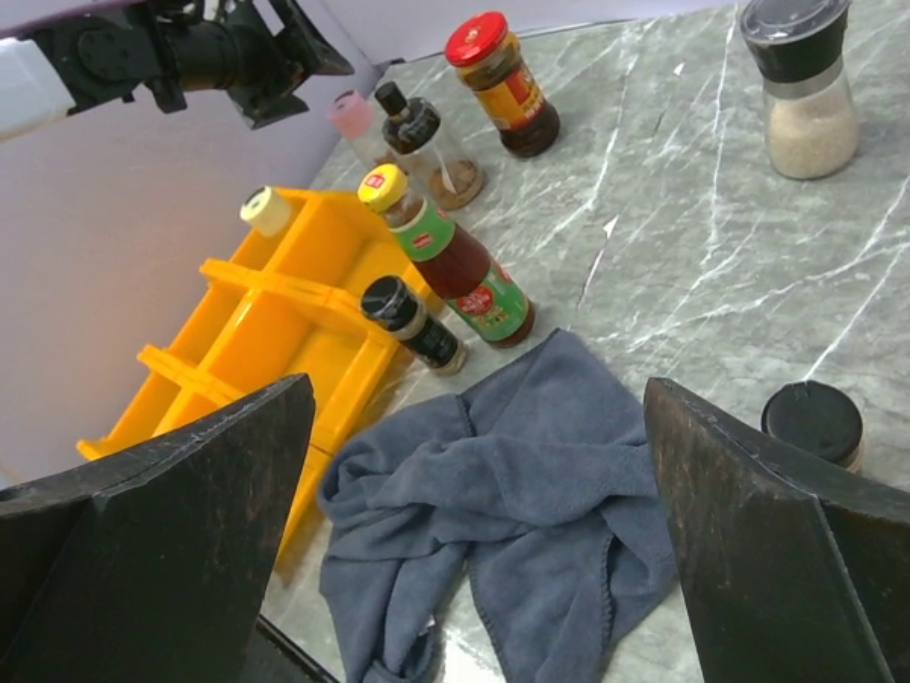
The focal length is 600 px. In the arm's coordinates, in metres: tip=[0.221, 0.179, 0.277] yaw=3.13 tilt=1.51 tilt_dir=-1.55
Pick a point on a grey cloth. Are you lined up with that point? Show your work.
Grey cloth: at (520, 477)
Where the gripper would land if it went straight down: (727, 588)
Offset right in the image: about -0.116 m
Offset up in the image: about 0.077 m
Image right, in the arm's axes = (cos(yaw), sin(yaw)) = (cos(3.13), sin(3.13)) = (-1.000, 0.012)
Image up, in the arm's axes = (-sin(yaw), cos(yaw)) = (-0.012, -1.000)
Move = offset right * image right + offset up * image up = -0.116 * (-1.000, 0.012) + 0.077 * (-0.012, -1.000) = (0.115, -0.078) m
Goal = tip + move = (0.221, 0.179) + (0.115, -0.078) = (0.336, 0.101) m
Length of the move = sqrt(0.115^2 + (-0.078)^2) = 0.139 m
Lined up (within 0.02 m)? 0.139 >= 0.02, so no
